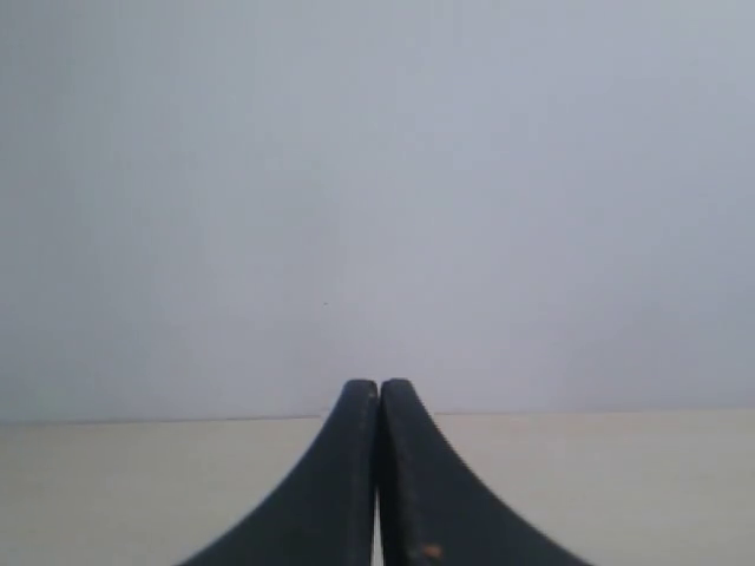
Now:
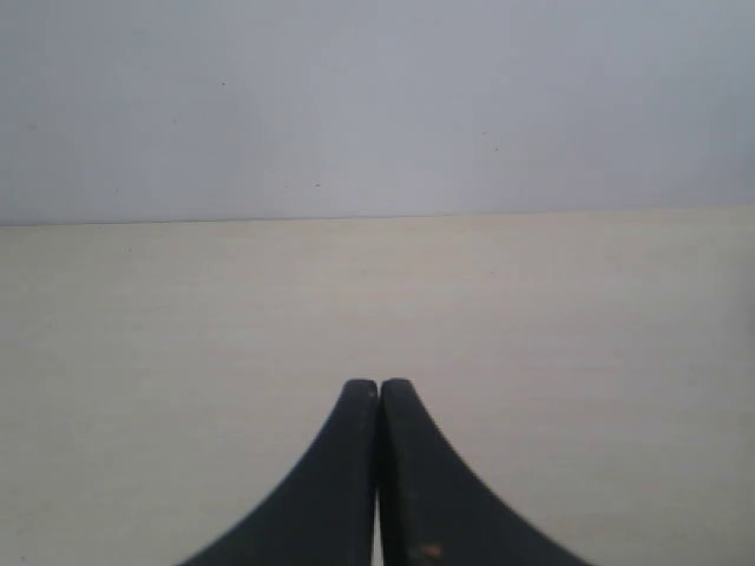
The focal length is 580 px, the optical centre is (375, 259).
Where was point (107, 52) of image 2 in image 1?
[236, 286]
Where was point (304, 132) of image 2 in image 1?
[404, 342]
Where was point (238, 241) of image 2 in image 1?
hidden
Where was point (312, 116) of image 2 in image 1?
[410, 329]
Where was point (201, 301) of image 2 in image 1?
hidden
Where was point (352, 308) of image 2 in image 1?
hidden
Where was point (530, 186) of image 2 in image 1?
[623, 385]
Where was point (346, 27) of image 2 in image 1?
[439, 260]
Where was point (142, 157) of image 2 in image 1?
[261, 364]
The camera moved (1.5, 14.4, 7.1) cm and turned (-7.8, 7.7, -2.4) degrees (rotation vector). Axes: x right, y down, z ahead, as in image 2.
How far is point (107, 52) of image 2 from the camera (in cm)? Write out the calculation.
Same point in image 1: (236, 286)
Lens distortion: small
Without the rotation = (236, 286) rotated by (7.8, -7.7, 2.4) degrees = (150, 198)
Parallax in y = 198 − 52 = 146 px
Pixels from centre = 198 − 259 = -61 px
Depth = (focal length × move down − pixels from centre × move ahead) / parallax = (580 × 14.4 − (-61) × 7.1) / 146 = (8352 − (-433.1)) / 146 = 8785.1 / 146 = 60.2 cm
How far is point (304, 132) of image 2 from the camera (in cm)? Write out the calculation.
Same point in image 1: (404, 342)
Lens distortion: small
Without the rotation = (404, 342) rotated by (7.8, -7.7, 2.4) degrees = (324, 262)
Parallax in y = 262 − 132 = 130 px
Pixels from centre = 262 − 259 = 3 px
Depth = (focal length × move down − pixels from centre × move ahead) / parallax = (580 × 14.4 − 3 × 7.1) / 130 = (8352 − 21.3) / 130 = 8330.7 / 130 = 64.1 cm
